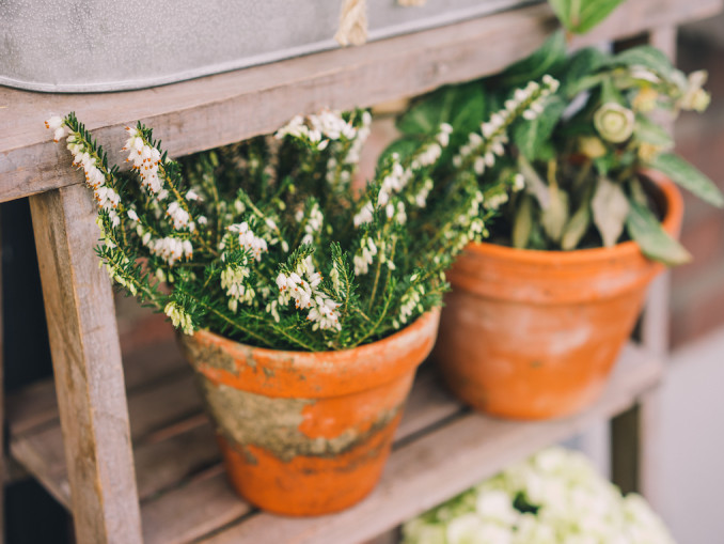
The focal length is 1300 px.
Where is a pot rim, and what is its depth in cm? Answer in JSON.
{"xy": [327, 353], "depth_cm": 68.9}
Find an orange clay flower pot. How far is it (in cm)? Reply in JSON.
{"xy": [308, 415], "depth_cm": 71.7}
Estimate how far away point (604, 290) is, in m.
0.795
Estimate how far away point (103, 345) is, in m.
0.663
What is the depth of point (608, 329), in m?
0.827
